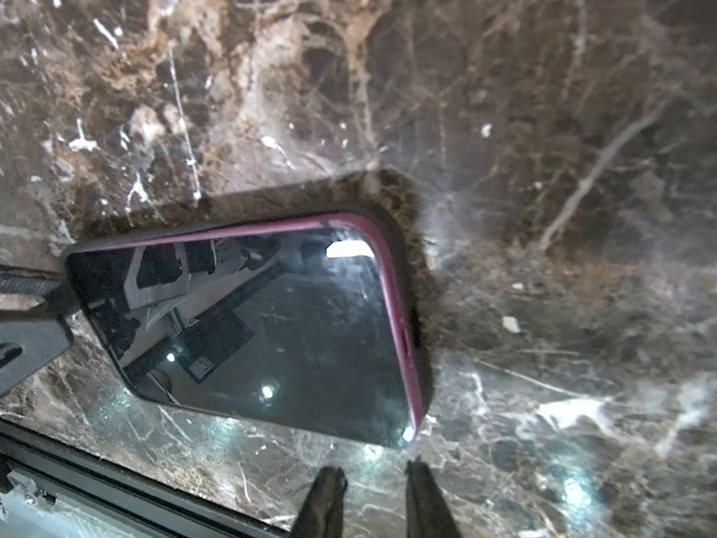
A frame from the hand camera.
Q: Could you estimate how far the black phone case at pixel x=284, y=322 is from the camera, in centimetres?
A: About 12.2 cm.
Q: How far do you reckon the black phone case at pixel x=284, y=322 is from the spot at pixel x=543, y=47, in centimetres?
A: Close to 9.7 cm.
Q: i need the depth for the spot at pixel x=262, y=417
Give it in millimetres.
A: Looks like 148 mm.
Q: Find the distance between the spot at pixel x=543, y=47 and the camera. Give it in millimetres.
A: It's roughly 77 mm from the lens.
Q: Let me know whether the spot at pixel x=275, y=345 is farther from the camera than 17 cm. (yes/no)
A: No.
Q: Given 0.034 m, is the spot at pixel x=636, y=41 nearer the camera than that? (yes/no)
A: No.
